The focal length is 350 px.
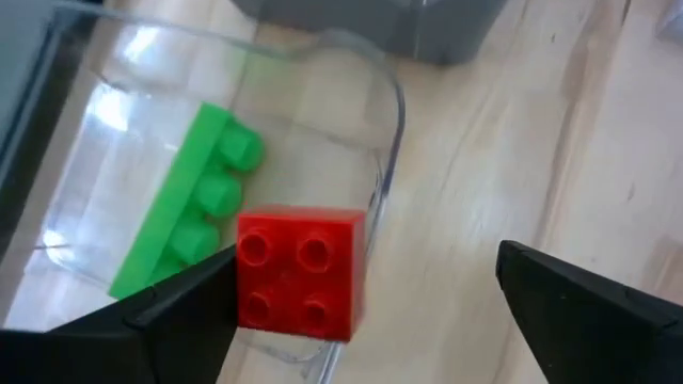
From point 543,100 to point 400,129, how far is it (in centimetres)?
8.4

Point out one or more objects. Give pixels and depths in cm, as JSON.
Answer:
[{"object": "red brick", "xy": [300, 273], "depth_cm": 8.7}, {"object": "green brick", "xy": [190, 197], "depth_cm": 19.7}]

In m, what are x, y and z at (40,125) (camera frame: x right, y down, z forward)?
(-0.229, -0.053, 0.257)

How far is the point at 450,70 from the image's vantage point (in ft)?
0.695

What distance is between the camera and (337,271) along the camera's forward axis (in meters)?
0.085

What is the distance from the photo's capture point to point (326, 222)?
0.278 feet

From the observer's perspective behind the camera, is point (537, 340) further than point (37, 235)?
No

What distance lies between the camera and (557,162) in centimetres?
19.5

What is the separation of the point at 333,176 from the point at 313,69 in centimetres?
7.4

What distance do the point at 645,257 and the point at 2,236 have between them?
42.2cm

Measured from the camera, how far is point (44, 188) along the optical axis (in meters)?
0.258

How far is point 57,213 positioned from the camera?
25.4 centimetres

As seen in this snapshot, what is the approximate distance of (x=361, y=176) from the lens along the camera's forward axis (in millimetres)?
215

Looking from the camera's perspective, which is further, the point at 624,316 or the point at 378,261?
the point at 378,261

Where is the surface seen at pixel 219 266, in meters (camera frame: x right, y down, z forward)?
(-0.031, 0.018, 0.087)

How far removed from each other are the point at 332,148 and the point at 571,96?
0.143m

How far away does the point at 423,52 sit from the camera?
0.665 ft

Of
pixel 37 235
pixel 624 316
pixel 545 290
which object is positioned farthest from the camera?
pixel 37 235
